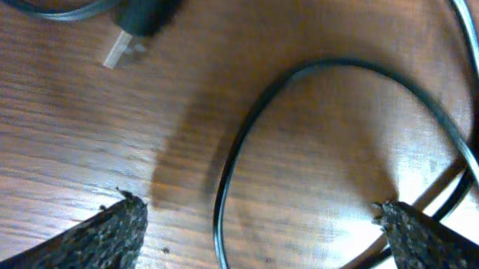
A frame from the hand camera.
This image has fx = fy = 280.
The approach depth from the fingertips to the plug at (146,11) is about 15mm.
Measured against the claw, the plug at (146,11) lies left.
